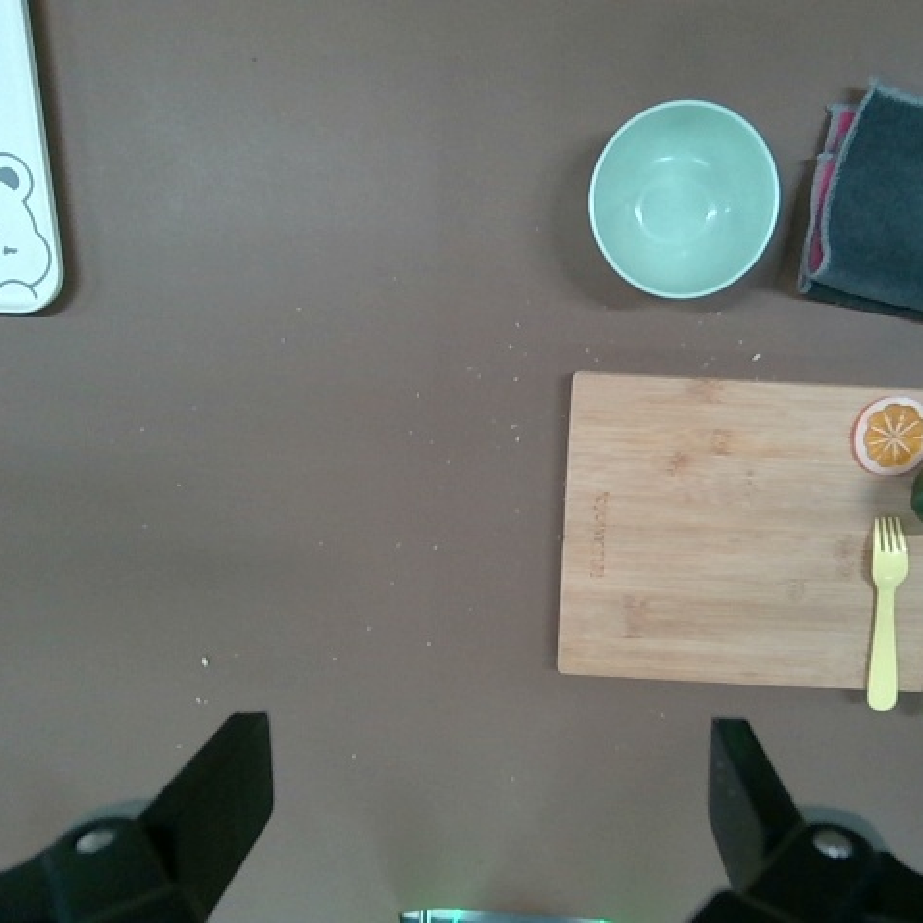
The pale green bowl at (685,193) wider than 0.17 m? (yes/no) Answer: no
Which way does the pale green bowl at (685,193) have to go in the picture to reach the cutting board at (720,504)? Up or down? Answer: down
